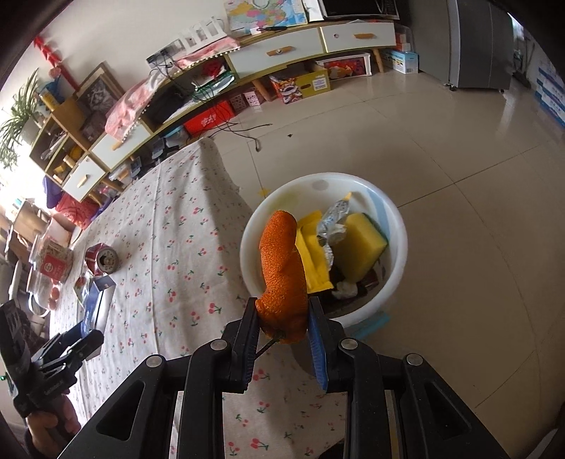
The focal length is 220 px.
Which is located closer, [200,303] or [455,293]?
[200,303]

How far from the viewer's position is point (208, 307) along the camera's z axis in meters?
0.226

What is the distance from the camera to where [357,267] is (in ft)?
0.945

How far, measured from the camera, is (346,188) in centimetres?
26.0

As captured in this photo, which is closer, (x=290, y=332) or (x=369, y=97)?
(x=290, y=332)

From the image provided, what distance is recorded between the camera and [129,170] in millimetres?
1058

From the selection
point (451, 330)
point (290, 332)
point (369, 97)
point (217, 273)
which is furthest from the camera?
point (369, 97)

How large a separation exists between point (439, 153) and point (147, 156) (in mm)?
1438

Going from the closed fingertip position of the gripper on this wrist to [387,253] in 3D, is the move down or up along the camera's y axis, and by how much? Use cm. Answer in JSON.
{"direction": "up", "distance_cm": 3.0}

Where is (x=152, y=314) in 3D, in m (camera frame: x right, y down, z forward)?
(-0.171, 0.086, 0.238)

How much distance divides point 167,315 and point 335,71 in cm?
136.9

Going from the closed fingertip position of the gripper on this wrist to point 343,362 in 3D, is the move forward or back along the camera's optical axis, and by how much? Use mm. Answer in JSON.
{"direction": "back", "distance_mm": 60}

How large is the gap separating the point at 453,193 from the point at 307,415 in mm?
694

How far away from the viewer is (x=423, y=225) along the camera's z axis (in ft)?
1.656

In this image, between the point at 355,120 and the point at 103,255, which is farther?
the point at 355,120

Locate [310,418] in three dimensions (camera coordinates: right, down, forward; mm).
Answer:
(31, 199, 196)

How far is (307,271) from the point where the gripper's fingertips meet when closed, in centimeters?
9.4

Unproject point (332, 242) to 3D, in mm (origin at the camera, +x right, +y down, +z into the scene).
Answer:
(65, -9, 286)

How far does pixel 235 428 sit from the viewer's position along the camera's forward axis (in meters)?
0.156

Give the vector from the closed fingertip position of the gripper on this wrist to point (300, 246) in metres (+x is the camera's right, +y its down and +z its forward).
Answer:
(0.018, -0.039, 0.118)

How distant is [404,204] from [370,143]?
11.32 inches

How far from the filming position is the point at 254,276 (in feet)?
0.797

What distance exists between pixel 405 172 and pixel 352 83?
772 millimetres

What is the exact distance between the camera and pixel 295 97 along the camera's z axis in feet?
3.055

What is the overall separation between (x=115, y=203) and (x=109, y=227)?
75 mm

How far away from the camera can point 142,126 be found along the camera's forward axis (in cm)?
84.6

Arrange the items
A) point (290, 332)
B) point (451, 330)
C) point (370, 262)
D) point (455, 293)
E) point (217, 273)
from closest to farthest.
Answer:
point (290, 332), point (217, 273), point (370, 262), point (451, 330), point (455, 293)
